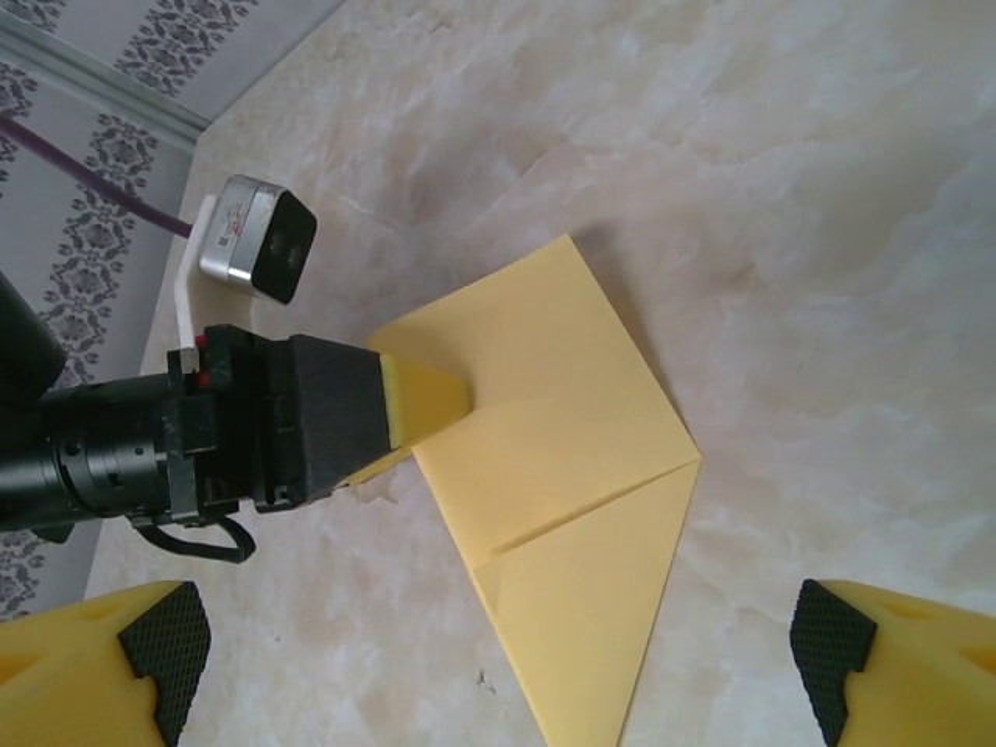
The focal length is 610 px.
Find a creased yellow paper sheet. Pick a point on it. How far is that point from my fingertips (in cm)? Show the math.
Where the fingertips would meet: at (502, 611), depth ≈ 9.3 cm
Creased yellow paper sheet: at (562, 483), depth ≈ 23.2 cm
Ahead = object depth - fingertip depth = 23.2 - 9.3 = 13.9 cm
Right of the fingertips ≈ 2.4 cm
Down from the fingertips ≈ 0.4 cm
Distance = √(ahead² + right² + down²) = √(13.9² + 2.4² + 0.4²) = 14.1 cm
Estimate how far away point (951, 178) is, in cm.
18.2
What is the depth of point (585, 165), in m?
0.290
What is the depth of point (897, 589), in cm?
16.7
